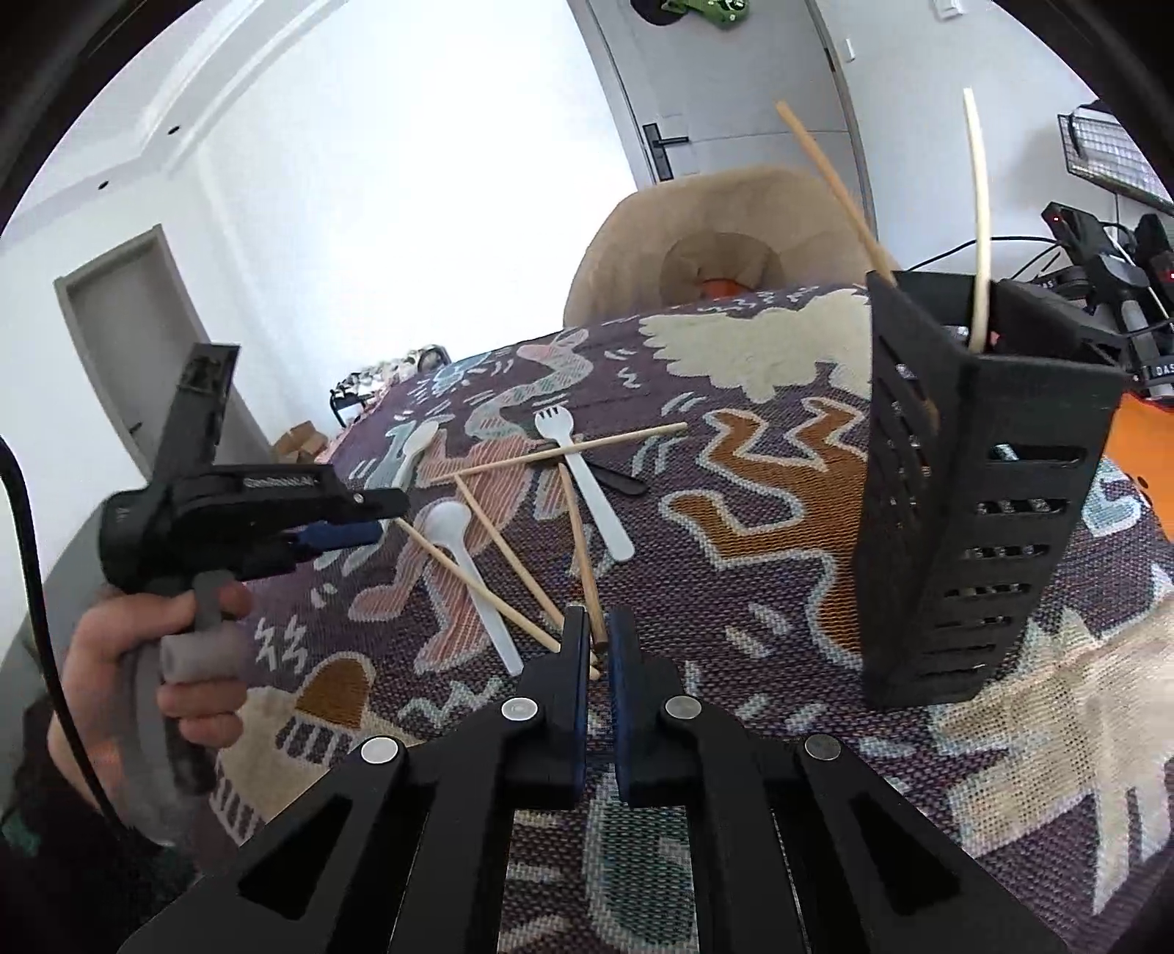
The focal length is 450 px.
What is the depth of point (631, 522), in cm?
23.1
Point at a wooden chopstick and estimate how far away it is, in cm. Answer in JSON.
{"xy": [662, 428], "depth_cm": 29.1}
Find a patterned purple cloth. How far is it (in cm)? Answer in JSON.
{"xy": [772, 525], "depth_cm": 20.1}
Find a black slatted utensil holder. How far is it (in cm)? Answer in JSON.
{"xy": [935, 488], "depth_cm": 7.3}
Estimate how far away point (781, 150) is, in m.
1.116
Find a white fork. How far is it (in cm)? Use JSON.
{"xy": [556, 425], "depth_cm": 33.2}
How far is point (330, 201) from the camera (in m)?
1.378
